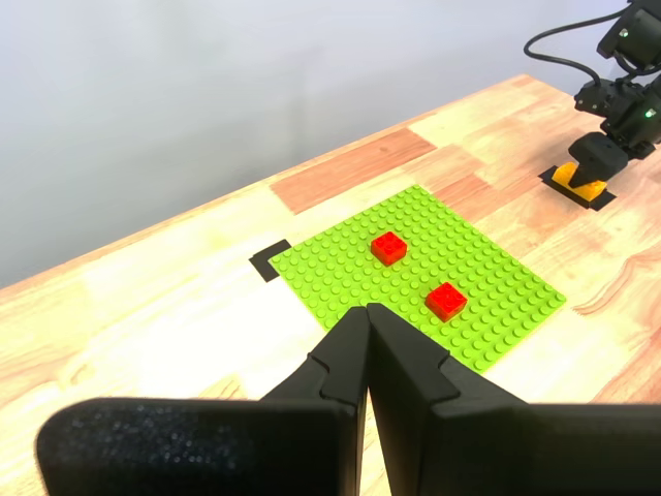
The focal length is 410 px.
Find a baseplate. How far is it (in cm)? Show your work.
Position in the image: (485, 311)
Endpoints: (332, 226), (500, 356)
Apparent span = sqrt((500 - 332)^2 + (356 - 226)^2) = 212 px
True span ≈ 25.5 cm
Distance from the camera = focal length * true span / apparent span = 410 * 25.5 / 212 = 49.3 cm
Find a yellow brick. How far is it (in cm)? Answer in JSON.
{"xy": [593, 190], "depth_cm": 58.5}
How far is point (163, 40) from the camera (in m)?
0.893
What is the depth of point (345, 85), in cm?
128.0
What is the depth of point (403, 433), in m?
0.071
